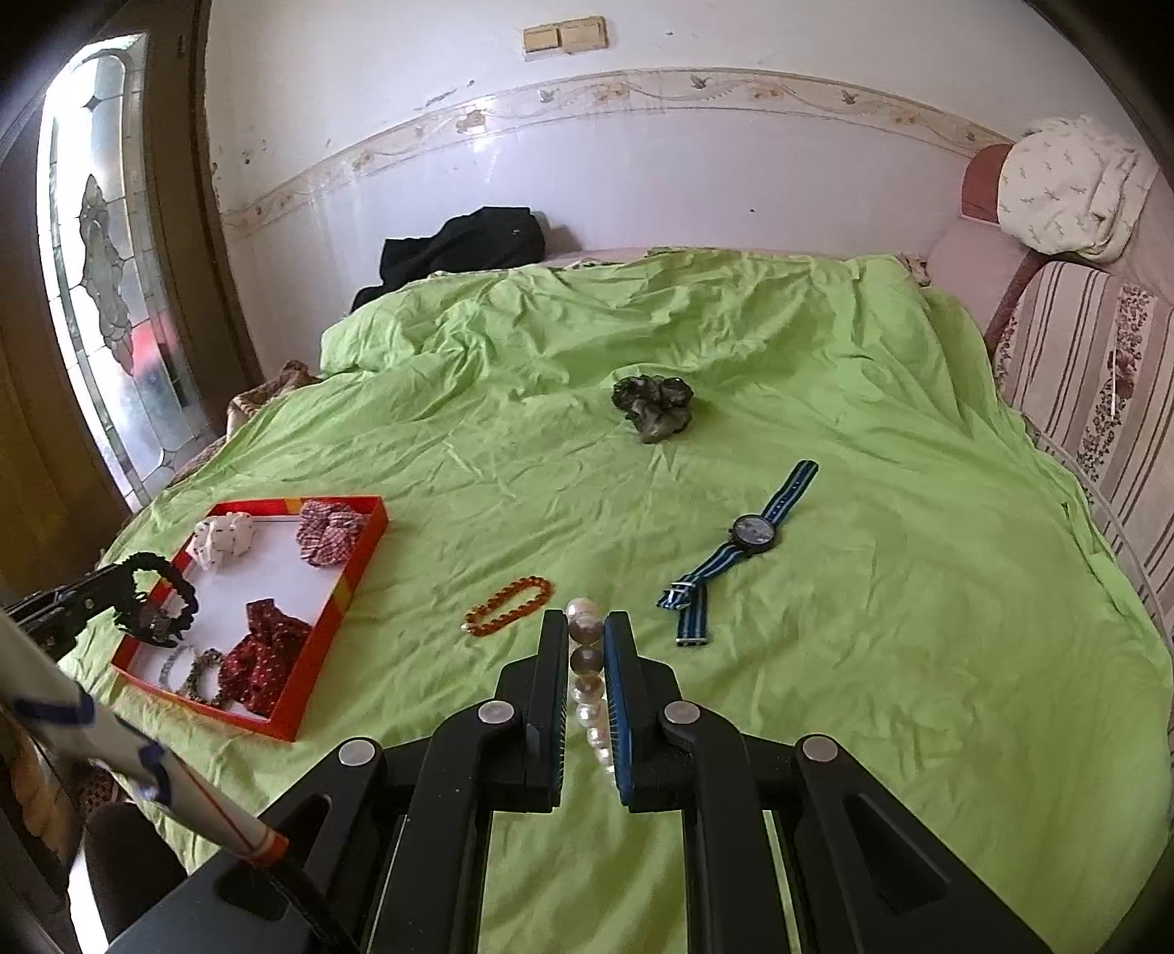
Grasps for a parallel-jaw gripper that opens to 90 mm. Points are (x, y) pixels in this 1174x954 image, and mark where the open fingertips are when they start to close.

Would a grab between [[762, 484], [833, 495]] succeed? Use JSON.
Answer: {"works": true}

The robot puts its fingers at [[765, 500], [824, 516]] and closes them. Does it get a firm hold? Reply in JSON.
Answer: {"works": false, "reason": "misses"}

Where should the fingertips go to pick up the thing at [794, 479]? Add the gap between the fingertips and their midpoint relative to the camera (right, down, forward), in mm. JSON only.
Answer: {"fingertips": [[784, 472], [801, 507]], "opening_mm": 51, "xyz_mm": [183, -15, 357]}

